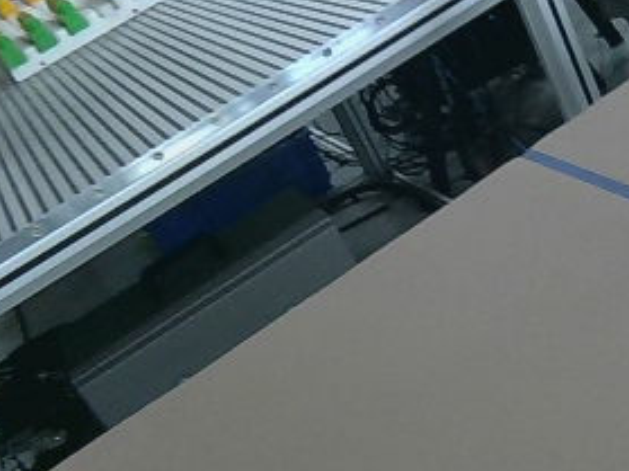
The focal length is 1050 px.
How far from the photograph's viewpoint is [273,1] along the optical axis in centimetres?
160.5

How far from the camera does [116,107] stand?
149.4cm

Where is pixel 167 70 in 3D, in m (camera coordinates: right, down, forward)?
(-0.205, -0.234, 1.535)

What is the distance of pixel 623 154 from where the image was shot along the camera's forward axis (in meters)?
0.66

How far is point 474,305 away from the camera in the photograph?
60.1 cm

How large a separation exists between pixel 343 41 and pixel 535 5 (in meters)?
0.28

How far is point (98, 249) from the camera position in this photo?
1262 mm

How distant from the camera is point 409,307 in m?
0.63

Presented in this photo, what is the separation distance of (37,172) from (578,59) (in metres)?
0.73

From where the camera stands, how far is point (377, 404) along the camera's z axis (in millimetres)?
568

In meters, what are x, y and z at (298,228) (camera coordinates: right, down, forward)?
(-0.022, -0.010, 1.570)

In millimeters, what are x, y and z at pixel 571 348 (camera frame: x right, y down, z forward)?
(131, 58, 526)

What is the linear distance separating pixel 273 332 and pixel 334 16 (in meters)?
0.77

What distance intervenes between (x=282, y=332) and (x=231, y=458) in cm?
11.2

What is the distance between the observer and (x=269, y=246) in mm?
1563

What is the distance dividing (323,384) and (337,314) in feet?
0.23

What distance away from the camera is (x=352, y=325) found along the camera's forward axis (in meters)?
0.65

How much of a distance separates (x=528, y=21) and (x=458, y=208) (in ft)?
2.48
